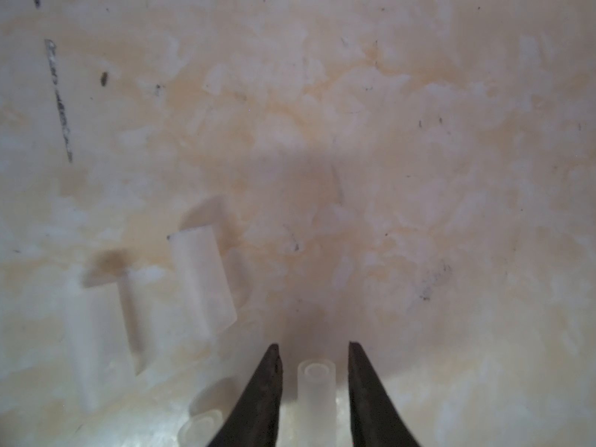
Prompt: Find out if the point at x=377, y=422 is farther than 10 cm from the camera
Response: No.

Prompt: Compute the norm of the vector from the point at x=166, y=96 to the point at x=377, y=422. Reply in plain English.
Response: Estimated: 12.5 cm.

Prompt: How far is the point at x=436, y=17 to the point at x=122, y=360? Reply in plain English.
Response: Just about 19.6 cm.

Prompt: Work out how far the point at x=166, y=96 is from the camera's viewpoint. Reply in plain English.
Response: Somewhere near 10.3 cm.

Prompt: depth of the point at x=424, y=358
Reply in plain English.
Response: The point at x=424, y=358 sits about 11.3 cm away.

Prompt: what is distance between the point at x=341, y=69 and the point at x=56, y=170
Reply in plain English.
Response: Roughly 11.9 cm in a straight line.

